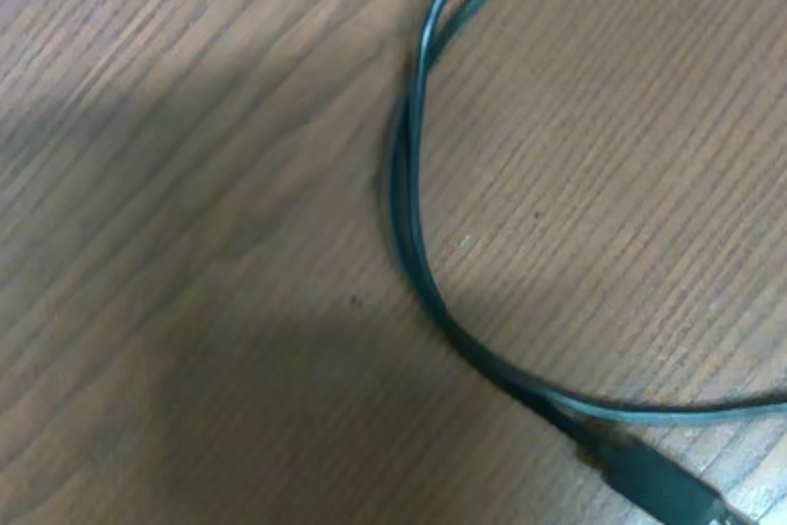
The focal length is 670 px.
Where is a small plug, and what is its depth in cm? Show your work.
Location: (661, 487)
Edges: (658, 520), (688, 474)
Size in the image = sqrt((688 - 658)**2 + (520 - 474)**2) = 55 px
True size ~ 1.6 cm
Depth = focal length * true size / size in the image = 670 * 1.6 / 55 = 19.5 cm
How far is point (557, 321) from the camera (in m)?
0.199
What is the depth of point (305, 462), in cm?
20.4
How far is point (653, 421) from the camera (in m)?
0.192
